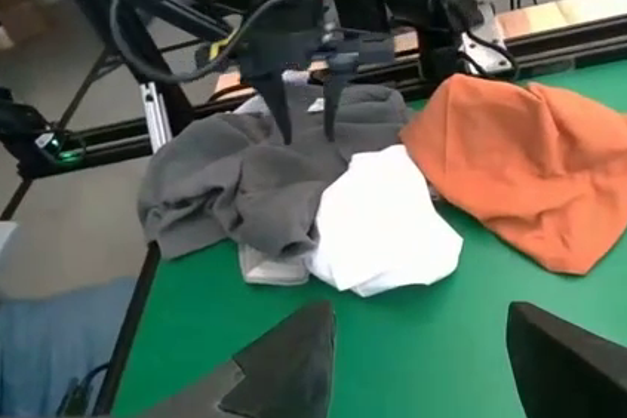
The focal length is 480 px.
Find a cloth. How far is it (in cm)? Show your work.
Pixel: (389, 246)
Edges: (311, 270), (430, 197)
Size in the image = √((430 - 311)² + (270 - 197)²) = 140 px
Real size ≈ 13.1 cm
Depth = focal length · real size / size in the image = 480 · 13.1 / 140 = 44.9 cm
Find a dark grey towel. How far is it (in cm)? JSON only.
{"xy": [233, 184], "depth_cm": 50.4}
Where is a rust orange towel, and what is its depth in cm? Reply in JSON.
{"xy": [546, 162], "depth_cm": 47.1}
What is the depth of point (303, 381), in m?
0.078
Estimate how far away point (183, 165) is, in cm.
55.0
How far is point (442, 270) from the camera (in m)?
0.436
